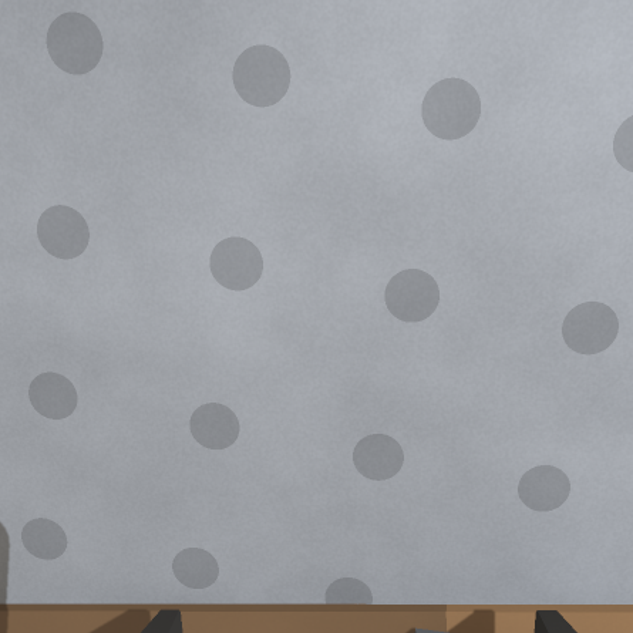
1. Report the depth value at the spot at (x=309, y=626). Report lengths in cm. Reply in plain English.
Depth: 16.2 cm.
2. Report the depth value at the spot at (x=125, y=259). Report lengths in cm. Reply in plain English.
Depth: 14.8 cm.
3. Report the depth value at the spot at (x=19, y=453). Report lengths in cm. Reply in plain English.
Depth: 16.1 cm.
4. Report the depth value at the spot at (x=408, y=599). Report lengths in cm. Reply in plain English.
Depth: 16.1 cm.
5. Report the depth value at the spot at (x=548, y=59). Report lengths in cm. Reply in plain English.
Depth: 13.2 cm.
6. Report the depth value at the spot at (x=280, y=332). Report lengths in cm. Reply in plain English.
Depth: 14.9 cm.
